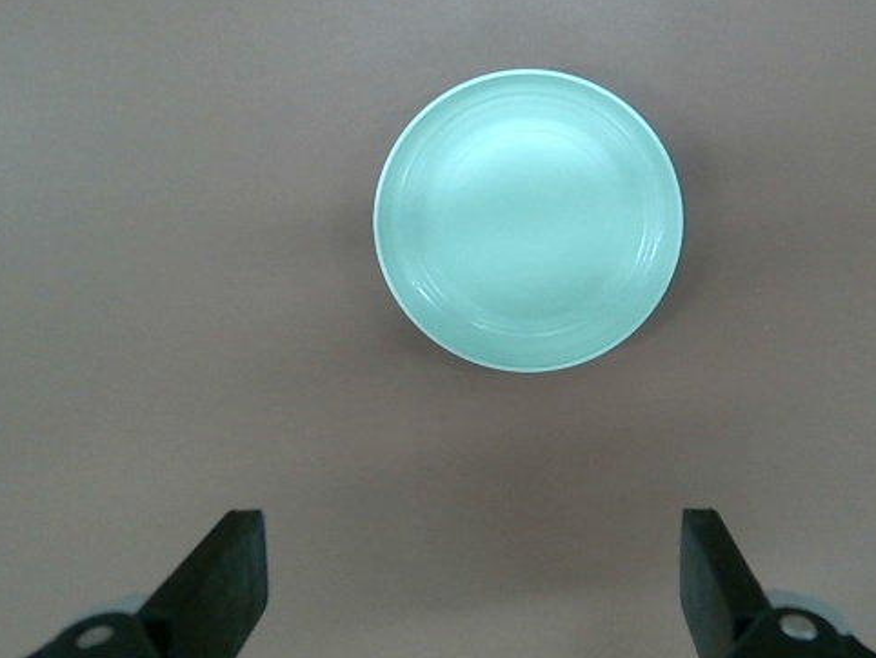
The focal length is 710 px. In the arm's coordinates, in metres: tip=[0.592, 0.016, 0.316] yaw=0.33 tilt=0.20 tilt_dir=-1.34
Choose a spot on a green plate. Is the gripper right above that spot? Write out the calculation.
Green plate: pixel (527, 213)
Going straight down, the gripper lands at: (512, 218)
Offset right in the picture ~ 0.010 m
Offset up in the picture ~ 0.003 m
Picture right, in the arm's axes = (cos(yaw), sin(yaw)) = (cos(0.33), sin(0.33)) = (0.946, 0.324)
Picture up, in the arm's axes = (-sin(yaw), cos(yaw)) = (-0.324, 0.946)
Move = offset right * picture right + offset up * picture up = 0.010 * (0.946, 0.324) + 0.003 * (-0.324, 0.946) = (0.008, 0.006) m
Goal = tip + move = (0.592, 0.016) + (0.008, 0.006) = (0.600, 0.022) m
Distance to move = sqrt(0.008**2 + 0.006**2) = 0.010 m
Lined up (within 0.02 m)? 0.010 < 0.02, so yes
